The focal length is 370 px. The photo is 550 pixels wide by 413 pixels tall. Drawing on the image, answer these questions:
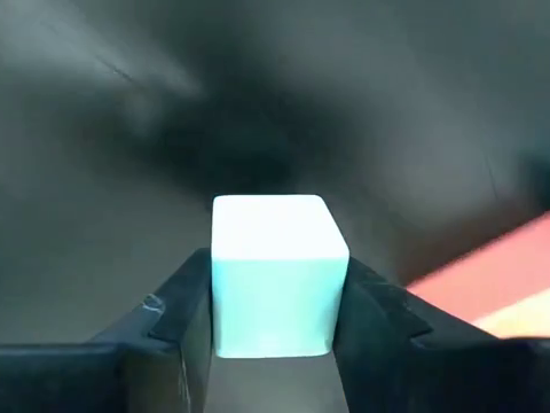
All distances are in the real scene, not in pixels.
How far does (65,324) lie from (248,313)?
9.6 cm

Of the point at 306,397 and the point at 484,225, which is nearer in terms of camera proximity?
the point at 484,225

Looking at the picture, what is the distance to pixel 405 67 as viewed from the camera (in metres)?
0.120

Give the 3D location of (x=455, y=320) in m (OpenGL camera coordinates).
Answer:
(0.032, -0.021, -0.071)

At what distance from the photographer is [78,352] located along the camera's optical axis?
34 mm

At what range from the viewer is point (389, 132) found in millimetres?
128

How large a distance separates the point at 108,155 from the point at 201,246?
0.148ft

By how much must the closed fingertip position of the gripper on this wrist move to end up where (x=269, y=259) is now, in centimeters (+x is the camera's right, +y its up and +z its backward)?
(-0.2, 0.6, 2.3)

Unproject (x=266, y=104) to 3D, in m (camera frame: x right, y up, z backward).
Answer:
(-0.003, 0.032, -0.118)

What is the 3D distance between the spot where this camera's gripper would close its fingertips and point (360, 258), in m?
0.050

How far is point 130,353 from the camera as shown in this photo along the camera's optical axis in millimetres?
36

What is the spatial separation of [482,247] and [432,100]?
6.4 centimetres

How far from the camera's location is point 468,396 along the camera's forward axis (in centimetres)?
5.2

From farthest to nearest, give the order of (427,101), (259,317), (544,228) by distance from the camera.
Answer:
(544,228)
(427,101)
(259,317)

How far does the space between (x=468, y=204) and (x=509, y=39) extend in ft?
0.183

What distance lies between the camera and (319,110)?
12.2 centimetres

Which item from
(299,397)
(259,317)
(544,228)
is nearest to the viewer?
(259,317)

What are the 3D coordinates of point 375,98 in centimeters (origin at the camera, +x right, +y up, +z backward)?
(3.2, 3.5, -12.3)

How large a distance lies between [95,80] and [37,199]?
0.150 ft

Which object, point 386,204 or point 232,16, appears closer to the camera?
point 232,16

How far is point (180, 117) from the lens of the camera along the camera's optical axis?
11.6 centimetres

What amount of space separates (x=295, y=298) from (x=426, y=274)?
0.085m

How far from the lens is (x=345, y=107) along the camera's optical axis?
0.402ft

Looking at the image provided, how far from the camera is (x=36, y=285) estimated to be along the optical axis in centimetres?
13.4

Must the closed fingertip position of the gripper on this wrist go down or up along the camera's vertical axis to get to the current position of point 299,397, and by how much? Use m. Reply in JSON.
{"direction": "down", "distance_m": 0.072}

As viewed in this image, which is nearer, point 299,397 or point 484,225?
point 484,225

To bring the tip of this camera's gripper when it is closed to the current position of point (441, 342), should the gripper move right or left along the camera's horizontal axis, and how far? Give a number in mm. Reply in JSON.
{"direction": "right", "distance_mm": 26}
